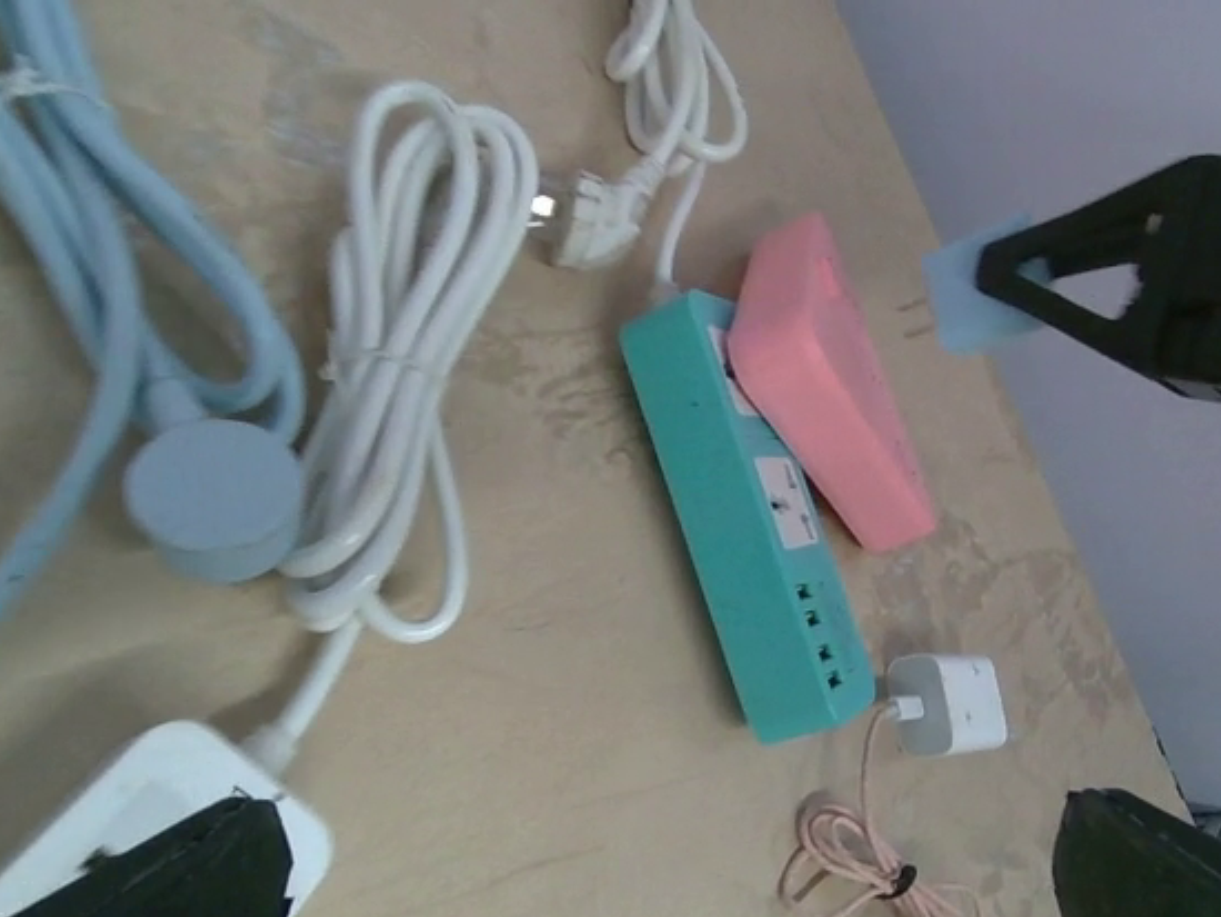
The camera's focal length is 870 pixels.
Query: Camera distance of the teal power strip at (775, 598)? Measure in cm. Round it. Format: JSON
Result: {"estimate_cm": 29}
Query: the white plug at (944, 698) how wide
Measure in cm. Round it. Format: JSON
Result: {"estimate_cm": 4}
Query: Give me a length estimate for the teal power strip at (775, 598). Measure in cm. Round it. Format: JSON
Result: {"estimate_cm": 15}
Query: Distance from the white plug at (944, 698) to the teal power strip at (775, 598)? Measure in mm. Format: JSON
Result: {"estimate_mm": 108}
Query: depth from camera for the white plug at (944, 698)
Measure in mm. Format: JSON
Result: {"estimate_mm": 352}
